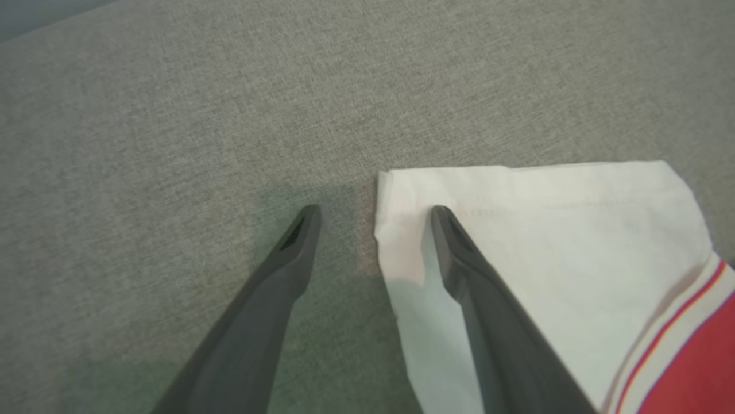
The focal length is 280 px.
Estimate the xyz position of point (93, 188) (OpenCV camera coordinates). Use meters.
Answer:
(-0.099, -0.003, 0.098)

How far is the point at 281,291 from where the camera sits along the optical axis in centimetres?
7.2

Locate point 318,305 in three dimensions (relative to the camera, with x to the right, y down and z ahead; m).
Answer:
(-0.017, 0.038, 0.100)

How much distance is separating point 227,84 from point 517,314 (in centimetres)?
12.7

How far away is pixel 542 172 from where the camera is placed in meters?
0.12

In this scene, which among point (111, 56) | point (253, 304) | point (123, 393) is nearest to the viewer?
point (253, 304)

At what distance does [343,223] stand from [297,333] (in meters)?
0.04

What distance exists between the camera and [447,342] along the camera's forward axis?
10.2 centimetres

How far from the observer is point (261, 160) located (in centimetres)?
10.7

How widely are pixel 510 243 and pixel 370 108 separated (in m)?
0.08

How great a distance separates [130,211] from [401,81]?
0.12 metres

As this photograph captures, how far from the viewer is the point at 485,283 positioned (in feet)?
0.25

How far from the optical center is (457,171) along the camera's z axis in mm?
116

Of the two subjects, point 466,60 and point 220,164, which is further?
point 466,60

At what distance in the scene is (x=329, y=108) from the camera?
0.12 m

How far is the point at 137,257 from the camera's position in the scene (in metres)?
0.10

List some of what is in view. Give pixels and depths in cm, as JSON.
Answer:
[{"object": "white sleeve", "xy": [545, 229], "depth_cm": 11.5}]

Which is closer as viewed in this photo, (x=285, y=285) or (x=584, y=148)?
(x=285, y=285)
